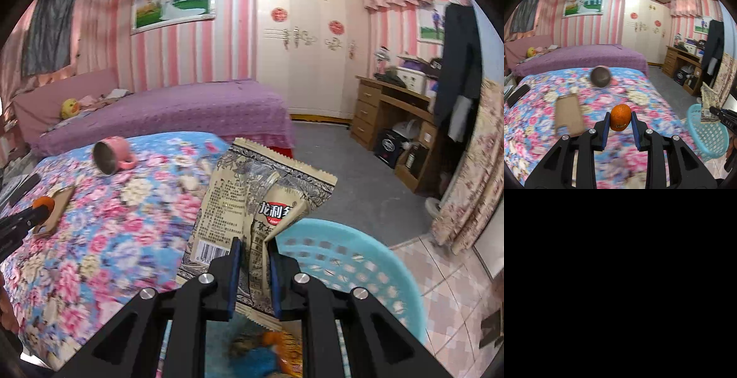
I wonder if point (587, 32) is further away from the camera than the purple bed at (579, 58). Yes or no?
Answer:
yes
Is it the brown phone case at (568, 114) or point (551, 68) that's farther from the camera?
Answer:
point (551, 68)
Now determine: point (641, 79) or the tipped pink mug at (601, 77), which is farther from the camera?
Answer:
point (641, 79)
